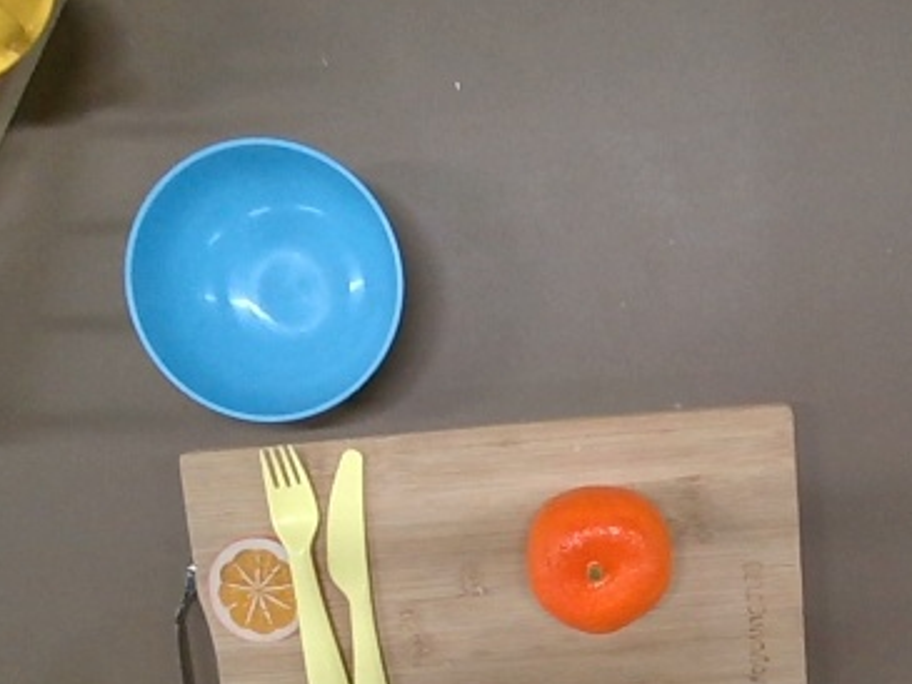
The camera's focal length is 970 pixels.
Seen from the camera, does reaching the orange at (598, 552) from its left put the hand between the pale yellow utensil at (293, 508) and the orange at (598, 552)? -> yes
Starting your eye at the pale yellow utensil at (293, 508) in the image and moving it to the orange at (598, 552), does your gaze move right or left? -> right
